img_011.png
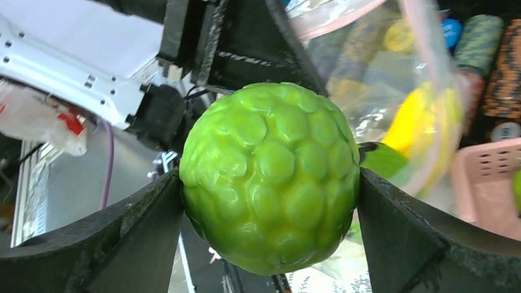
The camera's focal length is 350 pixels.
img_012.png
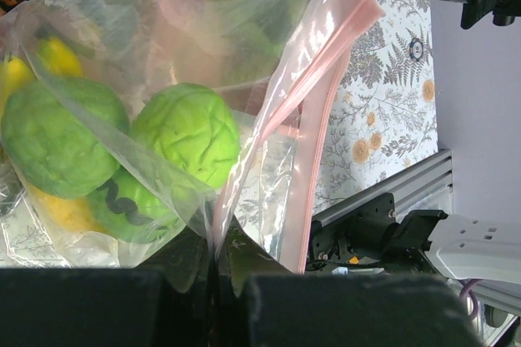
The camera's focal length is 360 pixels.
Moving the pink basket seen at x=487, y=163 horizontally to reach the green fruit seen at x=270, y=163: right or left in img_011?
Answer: left
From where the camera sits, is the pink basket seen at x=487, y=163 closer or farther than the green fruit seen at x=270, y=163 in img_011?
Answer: farther
